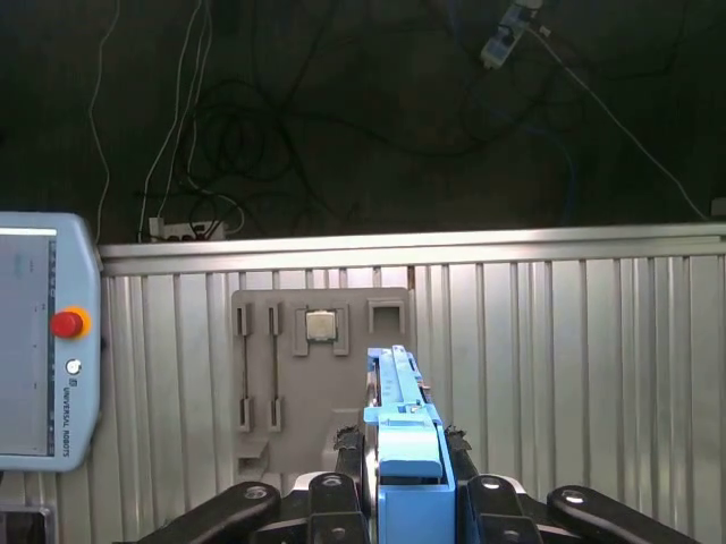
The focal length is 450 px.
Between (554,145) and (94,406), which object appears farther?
(554,145)

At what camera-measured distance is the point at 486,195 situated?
1.340 m

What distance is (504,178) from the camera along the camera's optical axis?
1.337m

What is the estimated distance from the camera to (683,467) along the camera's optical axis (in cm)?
52.0

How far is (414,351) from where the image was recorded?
0.509m

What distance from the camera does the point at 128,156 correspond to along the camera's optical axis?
1.384 metres

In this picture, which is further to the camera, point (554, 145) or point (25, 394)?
point (554, 145)

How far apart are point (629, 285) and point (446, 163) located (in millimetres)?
896

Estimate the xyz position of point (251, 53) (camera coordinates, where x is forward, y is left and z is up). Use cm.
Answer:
(135.1, 33.9, 67.9)

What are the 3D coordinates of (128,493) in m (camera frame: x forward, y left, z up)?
(0.542, 0.286, -0.264)

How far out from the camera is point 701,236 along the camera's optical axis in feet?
1.687

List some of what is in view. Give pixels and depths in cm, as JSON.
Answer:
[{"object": "disk", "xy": [403, 448], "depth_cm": 12.7}, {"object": "grey fixture plate", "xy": [298, 385], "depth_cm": 52.2}]

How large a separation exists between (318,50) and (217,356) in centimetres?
111.9

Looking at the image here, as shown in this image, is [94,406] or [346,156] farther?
[346,156]

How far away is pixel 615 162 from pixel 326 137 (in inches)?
34.21

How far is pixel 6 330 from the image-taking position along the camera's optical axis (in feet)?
1.655

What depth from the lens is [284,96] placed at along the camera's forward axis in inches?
53.14

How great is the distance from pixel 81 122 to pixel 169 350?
122.1 centimetres
